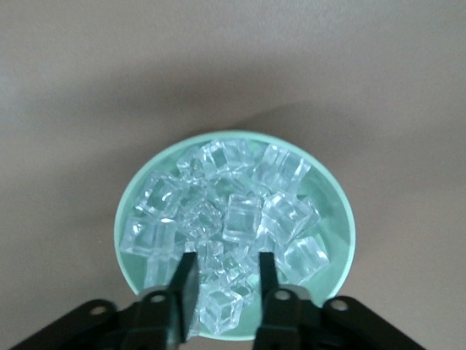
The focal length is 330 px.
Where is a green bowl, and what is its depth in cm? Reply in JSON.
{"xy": [338, 233], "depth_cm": 18.6}
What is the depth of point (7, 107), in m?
0.210
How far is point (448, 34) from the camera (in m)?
0.195
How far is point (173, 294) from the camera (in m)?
0.120
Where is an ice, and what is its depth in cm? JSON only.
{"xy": [242, 216], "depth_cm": 19.6}
